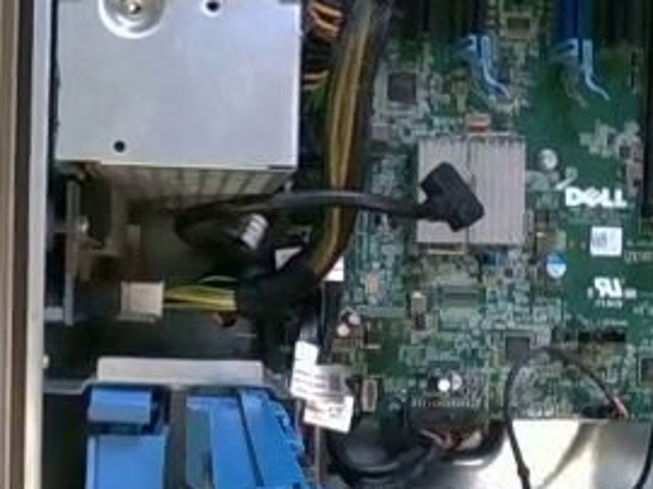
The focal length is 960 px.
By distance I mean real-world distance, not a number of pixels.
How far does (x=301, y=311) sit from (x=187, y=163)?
11.6 cm

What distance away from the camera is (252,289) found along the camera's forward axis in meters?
0.325

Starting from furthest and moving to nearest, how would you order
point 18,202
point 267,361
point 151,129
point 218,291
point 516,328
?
point 516,328 → point 18,202 → point 267,361 → point 218,291 → point 151,129

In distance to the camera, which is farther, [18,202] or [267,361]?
[18,202]

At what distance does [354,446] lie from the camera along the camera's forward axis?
0.400 meters

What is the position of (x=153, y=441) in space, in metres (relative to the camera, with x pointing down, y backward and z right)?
(0.053, -0.252, -0.047)

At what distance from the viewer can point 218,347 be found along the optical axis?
332 mm

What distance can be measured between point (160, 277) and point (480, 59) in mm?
155

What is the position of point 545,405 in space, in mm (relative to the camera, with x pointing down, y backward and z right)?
(68, -412, 91)

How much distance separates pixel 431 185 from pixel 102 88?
0.469ft

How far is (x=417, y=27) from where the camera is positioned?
40.4 centimetres

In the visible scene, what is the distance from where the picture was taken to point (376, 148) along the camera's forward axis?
1.319ft

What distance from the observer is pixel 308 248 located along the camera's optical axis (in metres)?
0.327

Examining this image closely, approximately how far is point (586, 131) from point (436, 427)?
138 mm

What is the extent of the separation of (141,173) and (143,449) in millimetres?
75

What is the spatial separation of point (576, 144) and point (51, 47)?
0.815ft

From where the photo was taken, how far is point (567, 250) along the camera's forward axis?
1.367ft

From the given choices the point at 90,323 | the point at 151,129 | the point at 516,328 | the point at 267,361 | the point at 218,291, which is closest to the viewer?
the point at 151,129

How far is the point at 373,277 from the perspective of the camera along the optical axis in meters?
0.403

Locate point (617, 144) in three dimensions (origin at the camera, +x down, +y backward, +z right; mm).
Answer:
(-41, -421, 120)

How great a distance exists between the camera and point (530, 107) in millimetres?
415

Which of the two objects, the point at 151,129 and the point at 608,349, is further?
the point at 608,349
